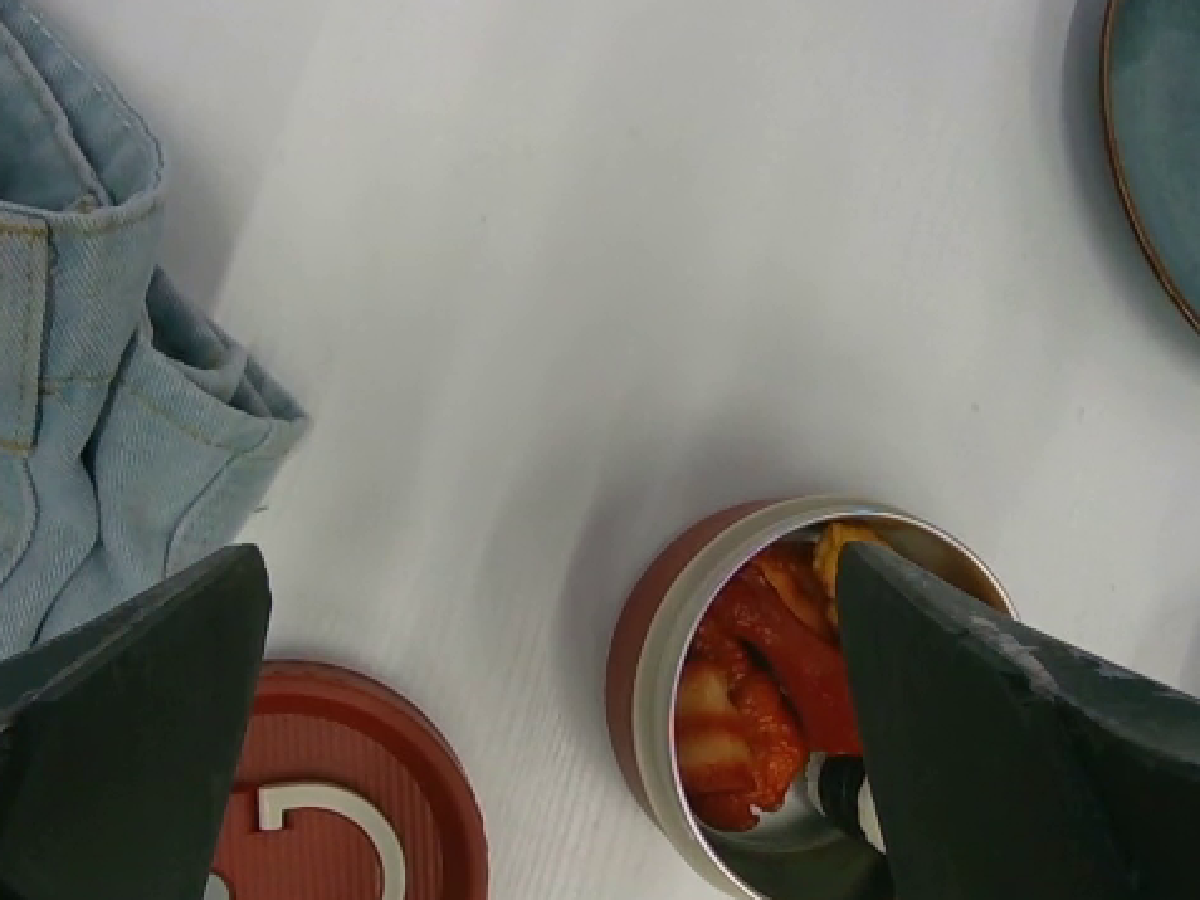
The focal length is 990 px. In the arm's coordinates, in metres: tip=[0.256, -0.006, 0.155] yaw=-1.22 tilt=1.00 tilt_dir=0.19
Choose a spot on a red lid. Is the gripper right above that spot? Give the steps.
Red lid: pixel (353, 873)
Where the gripper would land: (435, 551)
Error right in the picture ≈ -0.023 m
Error up in the picture ≈ -0.084 m
Picture right, in the arm's axes = (cos(yaw), sin(yaw)) = (cos(-1.22), sin(-1.22)) = (0.344, -0.939)
Picture up, in the arm's axes = (-sin(yaw), cos(yaw)) = (0.939, 0.344)
Move = error right × picture right + error up × picture up = -0.023 × (0.344, -0.939) + (-0.084) × (0.939, 0.344) = (-0.087, -0.007) m
Target = tip + move = (0.256, -0.006) + (-0.087, -0.007) = (0.169, -0.013) m
Length of the move = √((-0.087)² + (-0.007)²) = 0.087 m
Lined up (within 0.02 m)? 0.087 ≥ 0.02, so no
